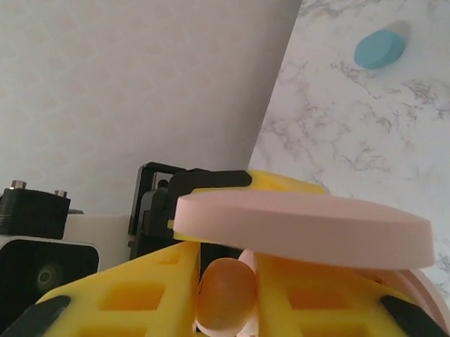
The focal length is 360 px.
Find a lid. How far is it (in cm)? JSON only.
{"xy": [314, 228], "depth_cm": 6.0}
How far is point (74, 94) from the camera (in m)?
0.606
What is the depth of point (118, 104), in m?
0.642
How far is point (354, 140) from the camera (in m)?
0.471
